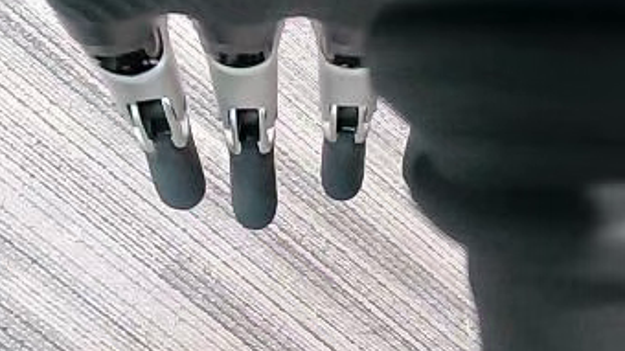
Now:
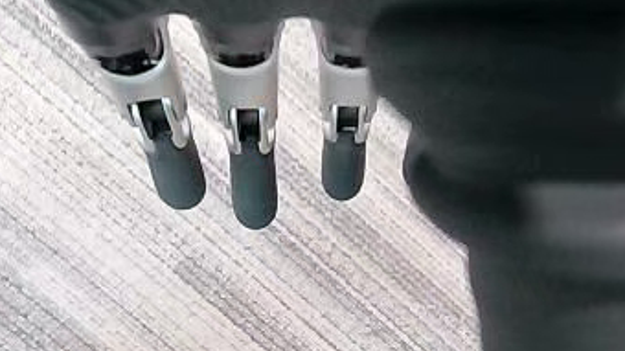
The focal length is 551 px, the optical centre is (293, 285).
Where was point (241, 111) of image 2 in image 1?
on the gripper
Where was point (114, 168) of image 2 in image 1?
[94, 170]
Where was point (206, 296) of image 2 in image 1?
[195, 301]
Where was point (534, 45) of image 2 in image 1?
on the gripper
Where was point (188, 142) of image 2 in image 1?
on the gripper
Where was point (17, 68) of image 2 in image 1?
out of view
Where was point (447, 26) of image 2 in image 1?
on the gripper
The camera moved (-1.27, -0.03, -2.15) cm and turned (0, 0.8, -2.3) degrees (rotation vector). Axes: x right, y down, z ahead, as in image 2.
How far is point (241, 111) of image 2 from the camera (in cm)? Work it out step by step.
In image 1: it moves with the camera, so can't triangulate
Estimated depth ≈ 12.6 cm
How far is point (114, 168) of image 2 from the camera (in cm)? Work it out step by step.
In image 1: (94, 170)
Lens distortion: small
Without the rotation = (94, 170) rotated by (0, -0.8, 2.3) degrees = (90, 161)
Disparity in x = 90 − 114 = -24 px
Pixels from centre = 90 − 293 = -203 px
Depth = (focal length × move right − pixels from centre × move ahead) ÷ disparity = (551 × (-1.27) − (-203) × (-2.15)) ÷ (-24) = (-699.77 − 436.45) ÷ (-24) = -1136.22 ÷ (-24) = 47.3 cm
